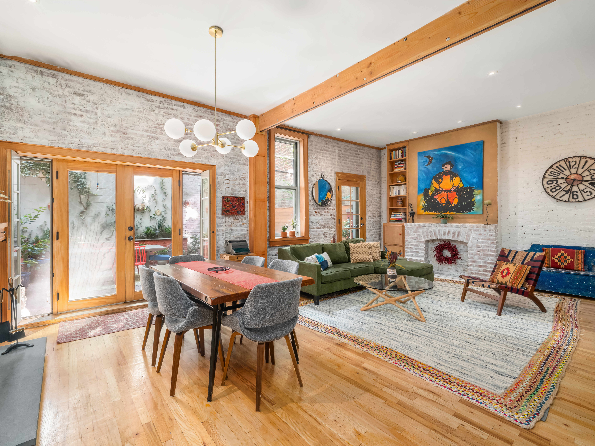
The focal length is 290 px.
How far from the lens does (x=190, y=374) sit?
2.41 metres

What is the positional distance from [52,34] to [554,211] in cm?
773

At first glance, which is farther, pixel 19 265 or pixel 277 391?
pixel 19 265

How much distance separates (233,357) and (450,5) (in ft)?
12.5

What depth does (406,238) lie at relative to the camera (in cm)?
704

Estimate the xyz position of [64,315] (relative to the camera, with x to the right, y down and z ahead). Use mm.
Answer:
(-3103, 1231, 3717)

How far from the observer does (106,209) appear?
4.08m

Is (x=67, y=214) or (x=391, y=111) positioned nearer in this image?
(x=67, y=214)

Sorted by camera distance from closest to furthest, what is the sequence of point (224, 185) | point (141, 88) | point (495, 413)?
point (495, 413)
point (141, 88)
point (224, 185)

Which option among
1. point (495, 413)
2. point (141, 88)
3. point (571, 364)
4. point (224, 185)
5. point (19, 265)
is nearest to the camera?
point (495, 413)

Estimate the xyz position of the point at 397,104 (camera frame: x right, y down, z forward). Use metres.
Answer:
(1.67, -1.98, 4.87)

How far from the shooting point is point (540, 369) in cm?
251

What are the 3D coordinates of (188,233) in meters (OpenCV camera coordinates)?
(-1.87, 0.18, 4.85)

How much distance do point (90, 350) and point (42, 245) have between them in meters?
1.88

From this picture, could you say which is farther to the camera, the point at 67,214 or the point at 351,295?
the point at 351,295

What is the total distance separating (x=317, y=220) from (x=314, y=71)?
135 inches

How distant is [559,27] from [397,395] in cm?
379

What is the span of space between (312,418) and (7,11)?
4.36 meters

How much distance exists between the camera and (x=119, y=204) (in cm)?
416

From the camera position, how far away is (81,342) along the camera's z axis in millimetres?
2974

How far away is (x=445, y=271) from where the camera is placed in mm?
6605

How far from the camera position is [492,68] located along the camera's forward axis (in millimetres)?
3732

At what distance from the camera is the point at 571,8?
8.84ft
